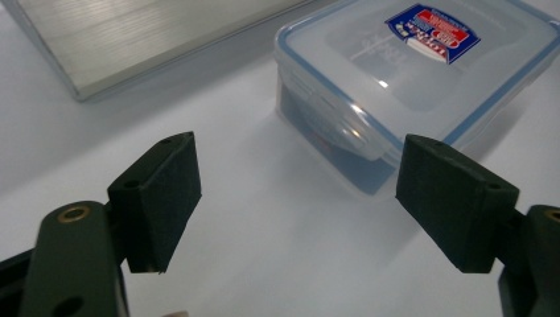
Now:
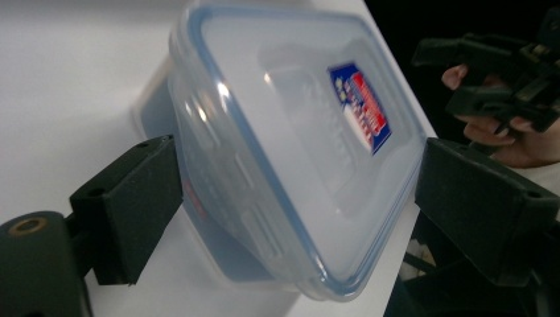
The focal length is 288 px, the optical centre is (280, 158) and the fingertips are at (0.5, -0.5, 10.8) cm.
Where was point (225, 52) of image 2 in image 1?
[301, 46]
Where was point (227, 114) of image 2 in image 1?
[309, 75]
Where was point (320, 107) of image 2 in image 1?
[380, 49]
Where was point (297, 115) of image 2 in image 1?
[360, 60]
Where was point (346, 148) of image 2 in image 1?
[413, 68]
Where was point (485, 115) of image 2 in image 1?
out of view
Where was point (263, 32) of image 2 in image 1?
[326, 24]
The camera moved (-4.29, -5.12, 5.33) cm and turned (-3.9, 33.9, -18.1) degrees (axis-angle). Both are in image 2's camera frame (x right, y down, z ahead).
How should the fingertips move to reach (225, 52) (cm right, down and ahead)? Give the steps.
In image 1: (301, 46)
Lens distortion: small
With the camera's turn undone = (301, 46) rotated by (3.9, -33.9, 18.1) degrees = (163, -6)
Parallax in x = 163 - 225 = -62 px
Pixels from centre = 163 - 280 = -117 px
Depth = (focal length * move right - pixels from centre * move ahead) / parallax = (288 * (-4.29) - (-117) * 5.33) / (-62) = (-1235.52 - (-623.61)) / (-62) = -611.91 / (-62) = 9.9 cm
Right of the camera = (x - centre x) * depth / focal length = (225 - 280) * 9.9 / 288 = -1.9 cm
Down from the camera = (y - centre y) * depth / focal length = (52 - 158) * 9.9 / 288 = -3.6 cm
Offset = (right, down, depth) - fingertips = (-1.9, -3.6, 9.9) - (0.5, -0.5, 10.8) = (-2.4, -3.1, -0.9) cm
Between the fingers? no
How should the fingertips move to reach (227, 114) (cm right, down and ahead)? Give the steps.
In image 1: (309, 75)
Lens distortion: small
With the camera's turn undone = (309, 75) rotated by (3.9, -33.9, 18.1) degrees = (161, 29)
Parallax in y = 29 - 114 = -85 px
Pixels from centre = 29 - 158 = -129 px
Depth = (focal length * move down - pixels from centre * move ahead) / parallax = (288 * (-5.12) - (-129) * 5.33) / (-85) = (-1474.56 - (-687.57)) / (-85) = -786.99 / (-85) = 9.3 cm
Right of the camera = (x - centre x) * depth / focal length = (227 - 280) * 9.3 / 288 = -1.7 cm
Down from the camera = (y - centre y) * depth / focal length = (114 - 158) * 9.3 / 288 = -1.4 cm
Offset = (right, down, depth) - fingertips = (-1.7, -1.4, 9.3) - (0.5, -0.5, 10.8) = (-2.2, -0.9, -1.5) cm
Between the fingers? maybe
